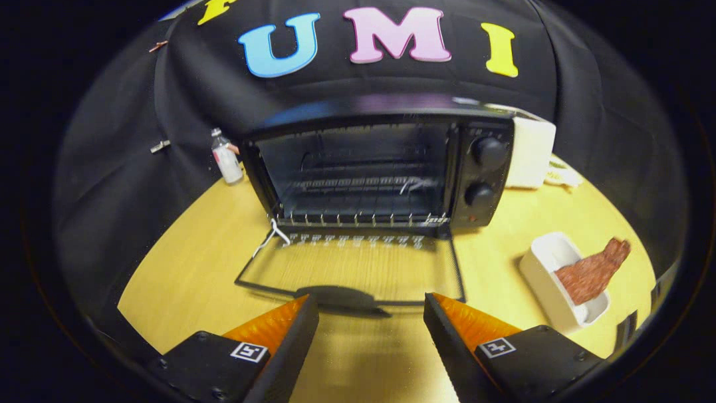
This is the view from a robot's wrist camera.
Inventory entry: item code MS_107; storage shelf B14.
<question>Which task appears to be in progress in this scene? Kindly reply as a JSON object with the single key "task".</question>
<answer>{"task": "moving the reddish-brown item between the white container and the toaster oven"}</answer>
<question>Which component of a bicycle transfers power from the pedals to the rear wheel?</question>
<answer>The chain</answer>
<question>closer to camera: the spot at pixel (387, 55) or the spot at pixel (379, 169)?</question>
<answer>That would be the spot at pixel (379, 169).</answer>
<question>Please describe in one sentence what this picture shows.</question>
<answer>A two-fingered gripper faces a black toaster oven with its door open on a light wooden table, with a white container holding a reddish-brown item to the right, a small bottle to the left, and colourful letters on a dark cloth behind.</answer>
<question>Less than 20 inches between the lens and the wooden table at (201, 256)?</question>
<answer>yes</answer>
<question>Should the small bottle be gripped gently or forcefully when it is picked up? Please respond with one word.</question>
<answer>Gently</answer>
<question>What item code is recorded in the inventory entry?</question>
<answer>The recorded item code is MS_107.</answer>
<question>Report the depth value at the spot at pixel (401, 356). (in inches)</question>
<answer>6.0 inches from the camera.</answer>
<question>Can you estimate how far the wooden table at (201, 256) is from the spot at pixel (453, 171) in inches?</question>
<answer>About 17.0 inches apart.</answer>
